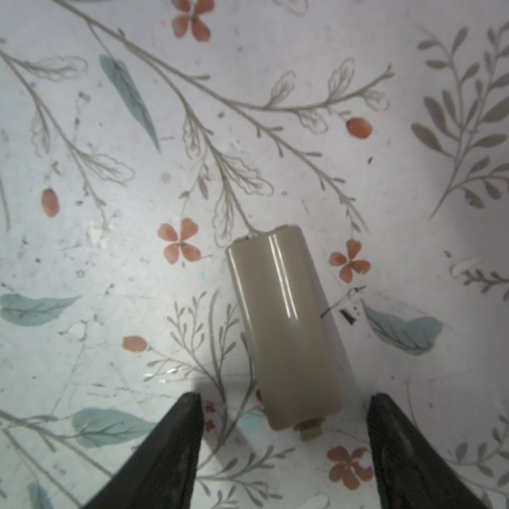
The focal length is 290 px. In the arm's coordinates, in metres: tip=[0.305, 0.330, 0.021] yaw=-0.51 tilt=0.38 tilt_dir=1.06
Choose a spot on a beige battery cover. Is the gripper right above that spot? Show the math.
Beige battery cover: at (285, 325)
Where the gripper would land: (283, 410)
Error right in the image ≈ 0.000 m
Error up in the image ≈ 0.029 m
Image right, in the arm's axes = (cos(yaw), sin(yaw)) = (cos(-0.51), sin(-0.51)) = (0.873, -0.488)
Image up, in the arm's axes = (-sin(yaw), cos(yaw)) = (0.488, 0.873)
Move = error right × image right + error up × image up = 0.000 × (0.873, -0.488) + 0.029 × (0.488, 0.873) = (0.014, 0.025) m
New position = tip + move = (0.305, 0.330) + (0.014, 0.025) = (0.319, 0.355) m
Length of the move = √(0.014² + 0.025²) = 0.029 m
Lined up (within 0.02 m)? 0.029 ≥ 0.02, so no
